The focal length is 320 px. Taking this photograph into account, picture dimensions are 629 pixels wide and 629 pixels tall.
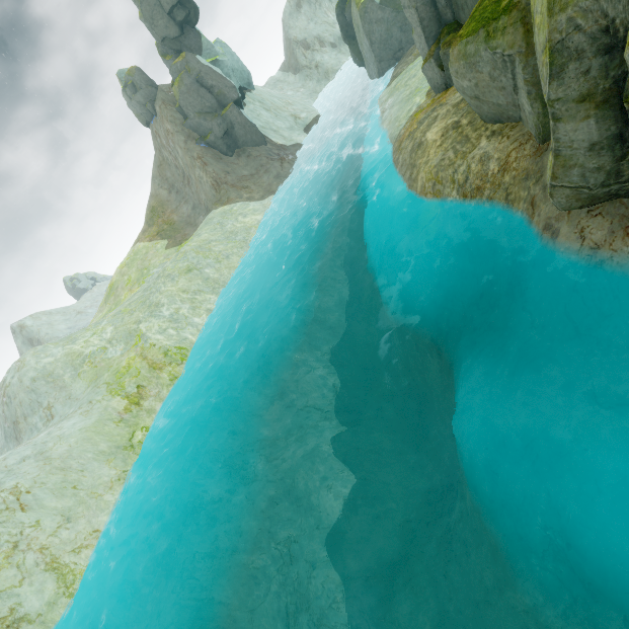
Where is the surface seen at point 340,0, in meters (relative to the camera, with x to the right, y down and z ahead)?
(2.51, -30.08, 31.35)

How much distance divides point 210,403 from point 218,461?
12.5ft

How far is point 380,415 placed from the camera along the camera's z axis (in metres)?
18.7

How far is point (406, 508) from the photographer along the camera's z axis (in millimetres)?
14213

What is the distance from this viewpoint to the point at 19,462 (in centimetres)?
1755

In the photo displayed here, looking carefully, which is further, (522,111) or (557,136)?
(522,111)

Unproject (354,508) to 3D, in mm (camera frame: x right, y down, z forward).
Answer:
(1735, 8590, 14232)

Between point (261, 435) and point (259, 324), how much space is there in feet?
24.8

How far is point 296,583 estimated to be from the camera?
13.3m

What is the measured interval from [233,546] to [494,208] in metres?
17.1

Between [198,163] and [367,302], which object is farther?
[198,163]

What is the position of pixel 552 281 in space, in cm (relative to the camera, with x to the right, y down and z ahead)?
(556, -77, 761)

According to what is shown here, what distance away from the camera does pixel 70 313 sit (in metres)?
64.1

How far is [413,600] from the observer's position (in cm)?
1117

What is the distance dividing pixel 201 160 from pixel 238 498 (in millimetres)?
33840

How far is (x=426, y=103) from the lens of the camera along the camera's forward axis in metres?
16.4

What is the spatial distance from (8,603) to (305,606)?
13239mm

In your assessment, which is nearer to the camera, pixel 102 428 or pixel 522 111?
pixel 522 111

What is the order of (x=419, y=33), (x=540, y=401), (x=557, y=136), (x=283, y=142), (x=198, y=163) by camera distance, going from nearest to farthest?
(x=557, y=136)
(x=540, y=401)
(x=419, y=33)
(x=198, y=163)
(x=283, y=142)

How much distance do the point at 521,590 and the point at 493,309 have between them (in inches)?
284

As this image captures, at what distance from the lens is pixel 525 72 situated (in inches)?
293

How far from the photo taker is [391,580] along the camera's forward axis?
12295mm

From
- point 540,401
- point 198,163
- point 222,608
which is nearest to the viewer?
point 540,401
